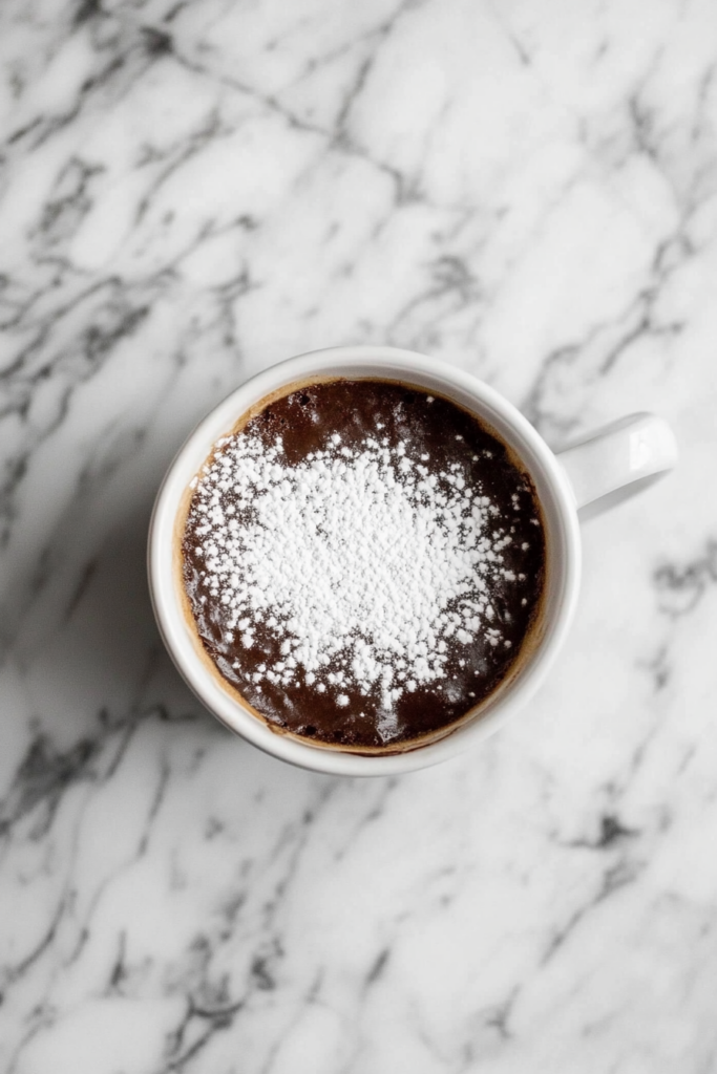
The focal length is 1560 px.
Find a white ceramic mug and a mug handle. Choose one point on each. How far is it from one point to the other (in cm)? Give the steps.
White ceramic mug: at (552, 485), depth: about 32.0 cm
Mug handle: at (618, 460), depth: about 32.2 cm
Difference across the image: about 1.5 cm
Depth difference = 32.2 - 32.0 = 0.2 cm
Distance = sqrt(difference across the image^2 + depth difference^2) = sqrt(1.5^2 + 0.2^2) = 1.5 cm
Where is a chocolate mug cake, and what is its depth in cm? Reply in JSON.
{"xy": [361, 564], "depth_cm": 32.2}
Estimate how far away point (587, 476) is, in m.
0.323
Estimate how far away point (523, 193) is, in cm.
36.9
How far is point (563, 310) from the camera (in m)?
0.368
